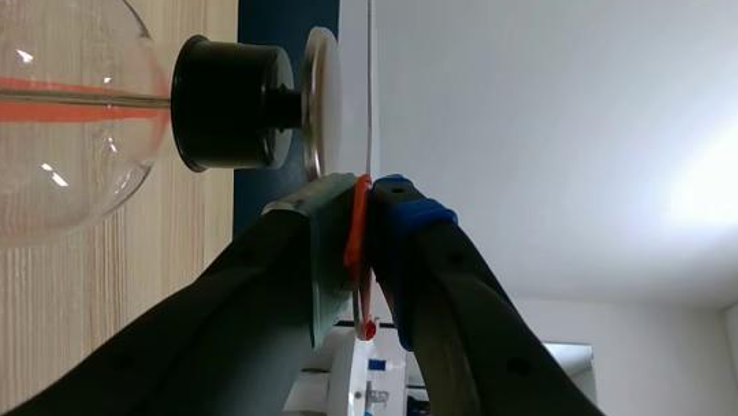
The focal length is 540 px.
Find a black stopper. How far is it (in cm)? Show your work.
Location: (237, 106)
Edge pixels: (236, 44), (236, 167)
Apparent size = 167 - 44 = 123 px
Actual size ≈ 3.4 cm
Depth = focal length · actual size / apparent size = 540 · 3.4 / 123 = 14.9 cm
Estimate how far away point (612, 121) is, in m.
1.381
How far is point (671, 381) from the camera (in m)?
2.372
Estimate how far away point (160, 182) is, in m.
0.375
